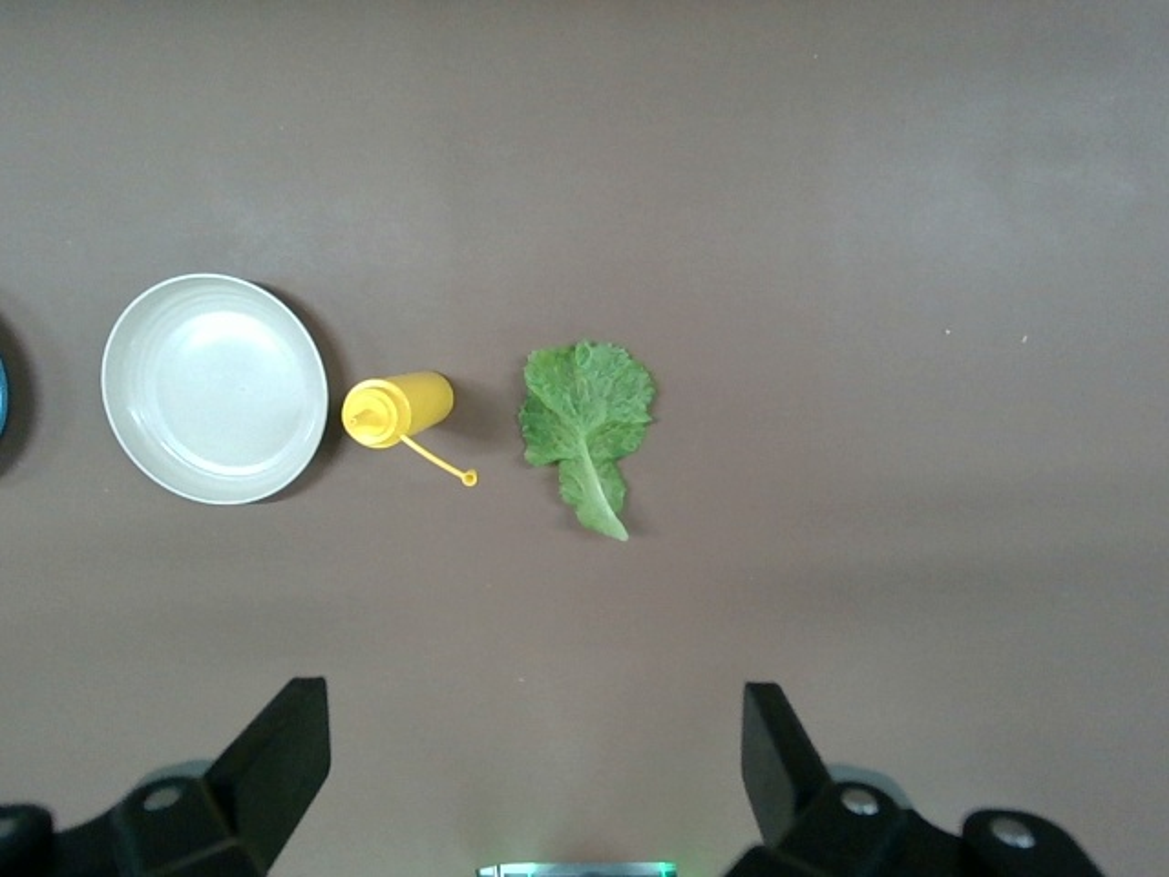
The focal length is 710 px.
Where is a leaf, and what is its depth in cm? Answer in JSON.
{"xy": [587, 419], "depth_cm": 59.6}
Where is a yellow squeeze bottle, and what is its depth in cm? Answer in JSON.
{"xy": [388, 410], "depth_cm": 47.5}
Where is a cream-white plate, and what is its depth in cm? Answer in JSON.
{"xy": [212, 373], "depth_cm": 62.1}
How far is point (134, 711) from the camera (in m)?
0.686
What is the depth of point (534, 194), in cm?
59.0
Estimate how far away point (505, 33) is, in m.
0.569
